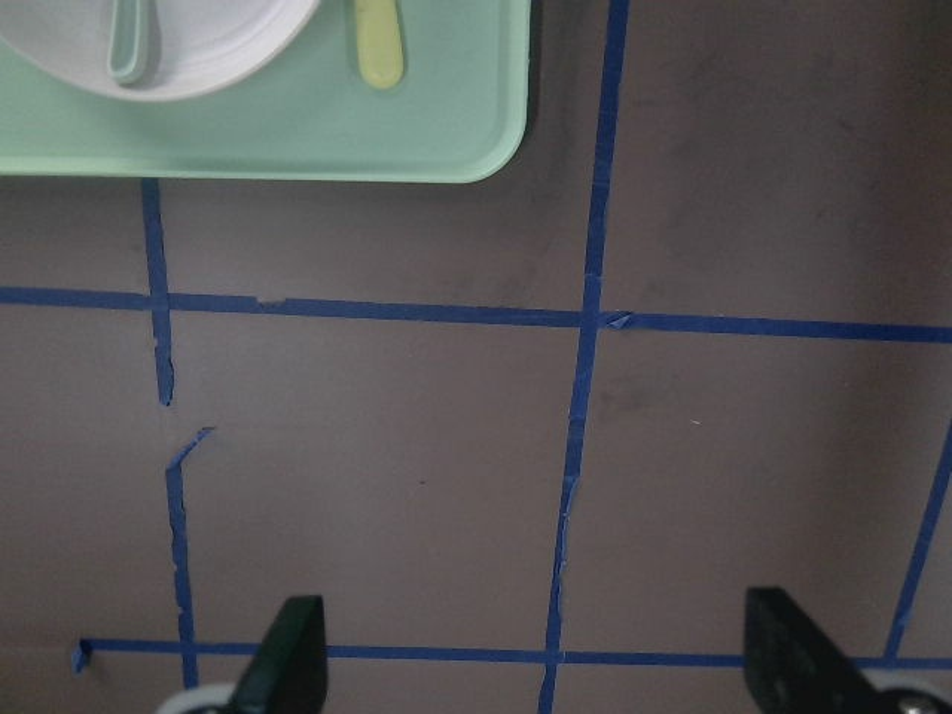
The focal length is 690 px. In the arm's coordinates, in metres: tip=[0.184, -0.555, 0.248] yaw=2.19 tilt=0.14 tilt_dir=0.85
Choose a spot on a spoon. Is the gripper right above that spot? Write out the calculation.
Spoon: pixel (124, 37)
Going straight down, the gripper lands at: (488, 359)
Error right in the picture ≈ -0.179 m
Error up in the picture ≈ 0.174 m
Picture right, in the arm's axes = (cos(yaw), sin(yaw)) = (cos(2.19), sin(2.19)) = (-0.580, 0.814)
Picture up, in the arm's axes = (-sin(yaw), cos(yaw)) = (-0.814, -0.580)
Move = error right · picture right + error up · picture up = -0.179 · (-0.580, 0.814) + 0.174 · (-0.814, -0.580) = (-0.038, -0.247) m
Goal = tip + move = (0.184, -0.555) + (-0.038, -0.247) = (0.146, -0.802) m
Distance to move = √((-0.038)² + (-0.247)²) = 0.250 m
Lined up (within 0.02 m)? 0.250 ≥ 0.02, so no
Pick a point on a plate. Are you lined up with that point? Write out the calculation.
Plate: pixel (206, 43)
Going straight down, the gripper lands at: (488, 359)
Error right in the picture ≈ -0.137 m
Error up in the picture ≈ 0.170 m
Picture right, in the arm's axes = (cos(yaw), sin(yaw)) = (cos(2.19), sin(2.19)) = (-0.580, 0.814)
Picture up, in the arm's axes = (-sin(yaw), cos(yaw)) = (-0.814, -0.580)
Move = error right · picture right + error up · picture up = -0.137 · (-0.580, 0.814) + 0.170 · (-0.814, -0.580) = (-0.059, -0.210) m
Goal = tip + move = (0.184, -0.555) + (-0.059, -0.210) = (0.125, -0.765) m
Distance to move = √((-0.059)² + (-0.210)²) = 0.218 m
Lined up (within 0.02 m)? 0.218 ≥ 0.02, so no
